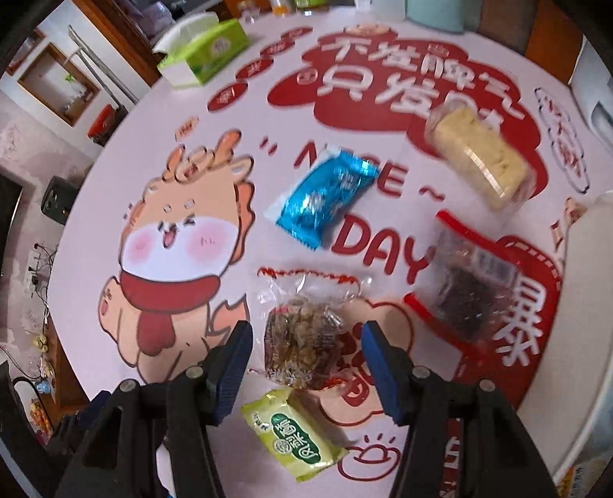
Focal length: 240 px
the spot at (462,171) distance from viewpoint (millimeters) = 152
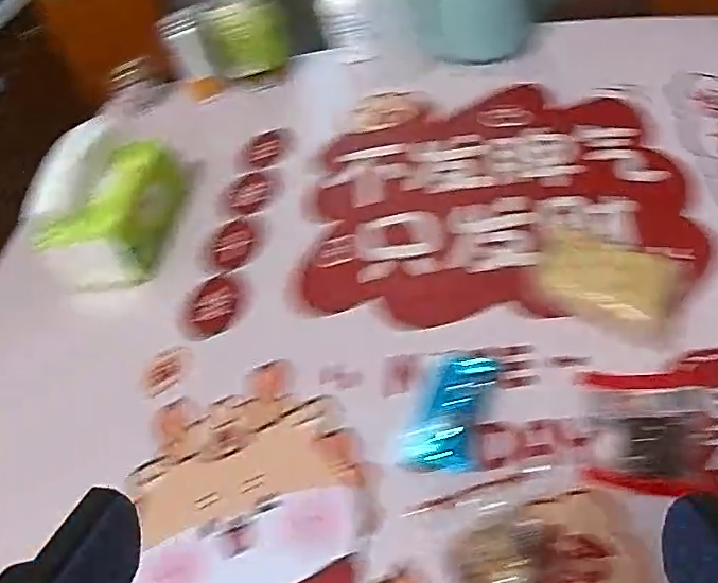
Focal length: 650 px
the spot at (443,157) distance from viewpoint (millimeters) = 565
